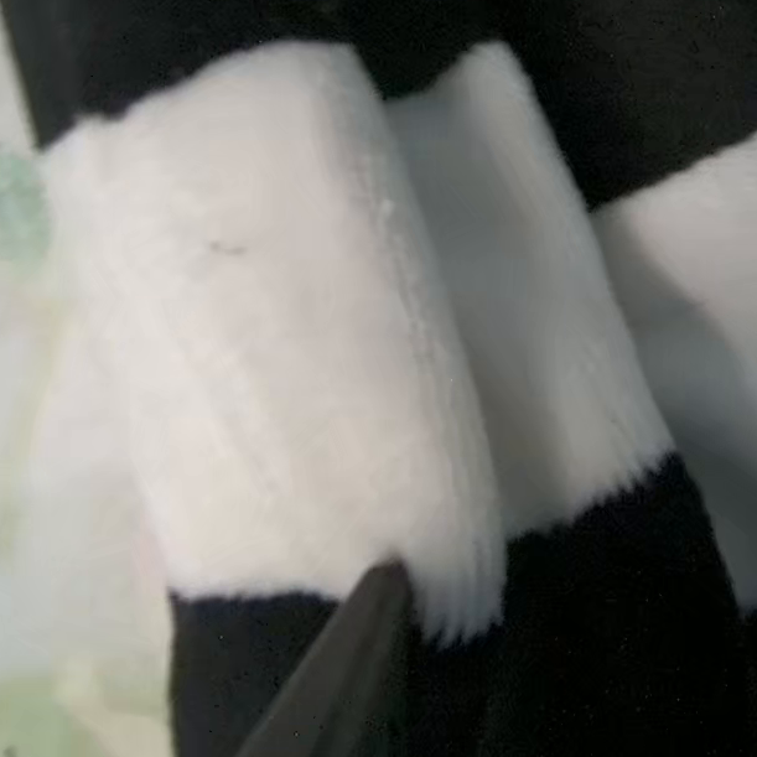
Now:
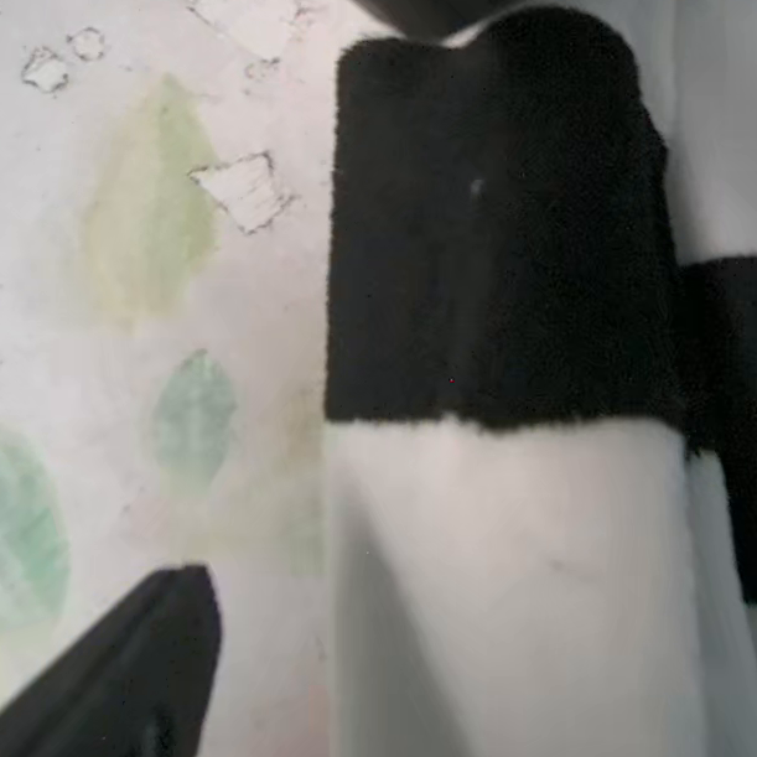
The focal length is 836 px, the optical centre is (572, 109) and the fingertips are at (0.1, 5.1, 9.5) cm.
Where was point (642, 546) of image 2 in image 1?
[303, 193]
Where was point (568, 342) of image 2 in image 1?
out of view
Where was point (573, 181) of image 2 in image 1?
out of view
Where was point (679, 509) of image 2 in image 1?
[355, 135]
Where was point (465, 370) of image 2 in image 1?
[73, 62]
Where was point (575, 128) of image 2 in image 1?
out of view
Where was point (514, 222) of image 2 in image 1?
out of view
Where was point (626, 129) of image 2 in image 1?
out of view
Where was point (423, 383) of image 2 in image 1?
[55, 91]
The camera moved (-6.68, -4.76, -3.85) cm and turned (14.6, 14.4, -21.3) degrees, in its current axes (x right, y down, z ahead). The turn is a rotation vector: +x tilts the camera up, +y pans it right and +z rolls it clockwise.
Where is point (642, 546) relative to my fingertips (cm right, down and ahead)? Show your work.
In image 1: (303, 193)
Lens distortion: small
With the camera's turn undone = (303, 193) rotated by (-14.6, -14.4, 21.3) degrees = (-30, 271)
Shift in x = -30 - 642 = -672 px
Pixels from centre = -30 - 572 = -602 px
Depth = (focal length × move right - pixels from centre × move ahead) / shift = (836 × (-6.68) - (-602) × (-3.85)) / (-672) = (-5584.48 - 2317.7) / (-672) = -7902.18 / (-672) = 11.8 cm
Right of the camera ≈ 1.0 cm
Down from the camera ≈ 5.8 cm
From the fingertips = (right, down, depth) - fingertips = (1.0, 5.8, 11.8) - (0.1, 5.1, 9.5) = (0.9, 0.7, 2.3) cm
Between the fingers? no
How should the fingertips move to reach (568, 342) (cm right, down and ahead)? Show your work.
In image 1: out of view, so can't triangulate
Depth ≈ 12.3 cm
Right of the camera ≈ -0.1 cm
Down from the camera ≈ 3.2 cm
From the fingertips = (right, down, depth) - fingertips = (-0.1, 3.2, 12.3) - (0.1, 5.1, 9.5) = (-0.2, -1.9, 2.8) cm
Between the fingers? no
